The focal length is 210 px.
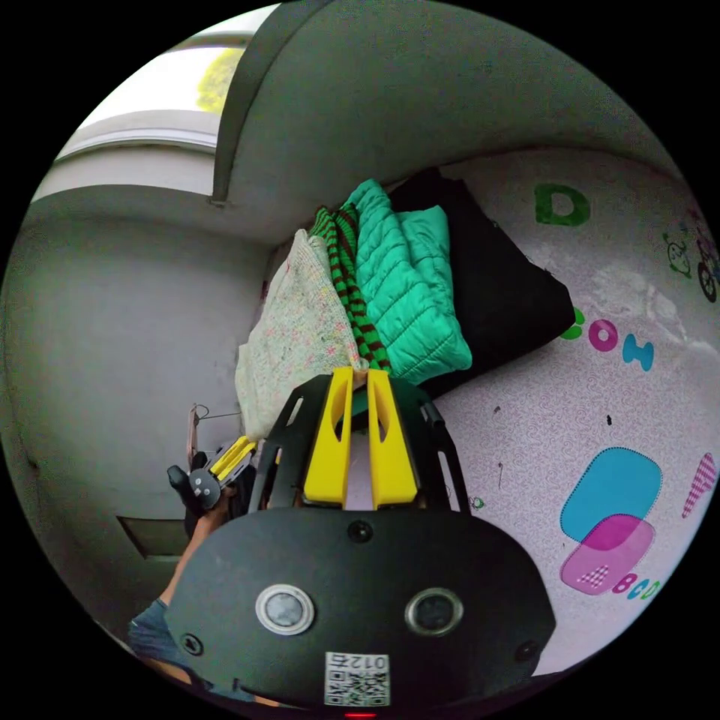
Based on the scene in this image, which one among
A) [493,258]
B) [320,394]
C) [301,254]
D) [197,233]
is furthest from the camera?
[197,233]

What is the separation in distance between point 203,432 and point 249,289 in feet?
3.381

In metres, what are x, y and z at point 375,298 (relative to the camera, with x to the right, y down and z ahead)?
(0.015, -0.067, 0.201)

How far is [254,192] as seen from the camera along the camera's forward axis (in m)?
0.502

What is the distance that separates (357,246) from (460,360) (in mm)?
190

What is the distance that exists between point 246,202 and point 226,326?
79.2 cm

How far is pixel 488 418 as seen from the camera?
228 millimetres

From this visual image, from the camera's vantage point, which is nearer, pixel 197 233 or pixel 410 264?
pixel 410 264

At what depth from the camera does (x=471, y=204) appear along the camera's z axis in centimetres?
19.3

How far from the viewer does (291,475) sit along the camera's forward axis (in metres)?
0.062

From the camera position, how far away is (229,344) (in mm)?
1185

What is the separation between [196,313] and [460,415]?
138.5 centimetres

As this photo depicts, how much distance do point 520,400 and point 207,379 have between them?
1.505 metres

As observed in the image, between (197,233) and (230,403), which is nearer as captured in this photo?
(197,233)

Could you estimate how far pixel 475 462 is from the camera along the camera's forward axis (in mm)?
232

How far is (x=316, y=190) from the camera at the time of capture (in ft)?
1.598

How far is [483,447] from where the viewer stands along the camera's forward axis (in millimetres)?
227

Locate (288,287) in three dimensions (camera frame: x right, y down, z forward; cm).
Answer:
(-8.7, -9.7, 23.7)

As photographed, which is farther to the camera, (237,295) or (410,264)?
(237,295)

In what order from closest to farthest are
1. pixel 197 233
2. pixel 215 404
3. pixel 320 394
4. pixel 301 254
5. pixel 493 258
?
pixel 320 394 < pixel 493 258 < pixel 301 254 < pixel 197 233 < pixel 215 404

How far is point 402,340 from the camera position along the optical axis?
17.5cm

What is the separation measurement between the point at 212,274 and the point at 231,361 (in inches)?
21.94

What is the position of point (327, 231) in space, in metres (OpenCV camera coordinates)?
(-0.042, -0.175, 0.238)
